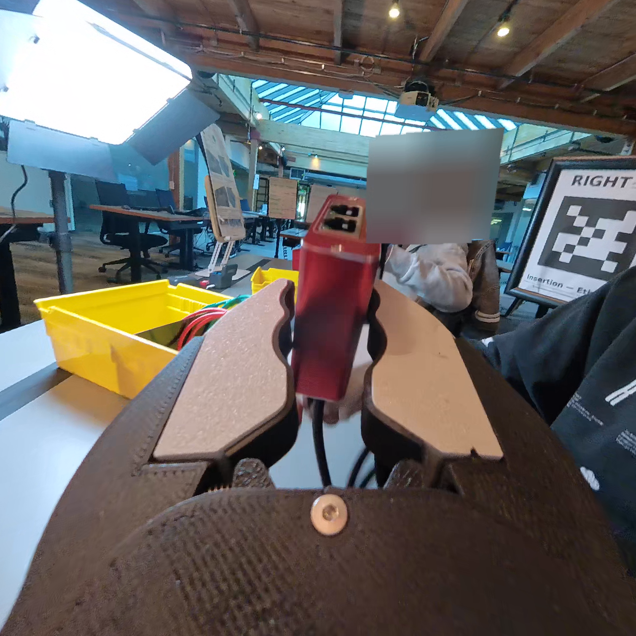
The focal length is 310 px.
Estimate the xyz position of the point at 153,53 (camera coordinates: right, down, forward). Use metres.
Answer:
(-0.262, -0.424, 0.483)

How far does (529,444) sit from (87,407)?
1.571ft

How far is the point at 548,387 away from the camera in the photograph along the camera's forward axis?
0.364 meters

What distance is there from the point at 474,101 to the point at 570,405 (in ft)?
18.719

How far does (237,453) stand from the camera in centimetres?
6.6

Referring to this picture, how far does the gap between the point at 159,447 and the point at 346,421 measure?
390 mm

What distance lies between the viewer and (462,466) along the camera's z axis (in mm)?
61

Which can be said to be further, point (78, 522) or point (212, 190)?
point (212, 190)

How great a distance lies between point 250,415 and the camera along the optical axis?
0.072 m

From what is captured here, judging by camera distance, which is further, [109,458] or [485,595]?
[109,458]

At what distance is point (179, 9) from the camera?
162.47 inches

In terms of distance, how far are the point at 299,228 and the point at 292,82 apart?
2.877 m

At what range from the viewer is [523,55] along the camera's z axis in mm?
3653

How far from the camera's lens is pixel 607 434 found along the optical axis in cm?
26.4

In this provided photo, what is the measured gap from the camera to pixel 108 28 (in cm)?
42.4

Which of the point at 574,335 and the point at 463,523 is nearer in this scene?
the point at 463,523

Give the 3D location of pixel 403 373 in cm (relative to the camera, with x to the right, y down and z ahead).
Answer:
(2.3, 1.4, 8.1)

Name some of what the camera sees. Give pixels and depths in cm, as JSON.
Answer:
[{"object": "switch", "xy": [333, 319], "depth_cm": 10.5}, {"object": "framed sign", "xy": [603, 232], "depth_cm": 56.6}, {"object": "table", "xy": [13, 434], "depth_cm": 34.8}, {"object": "yellow bin", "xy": [116, 331], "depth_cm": 37.8}, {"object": "dark sleeve", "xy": [598, 374], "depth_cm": 29.4}]
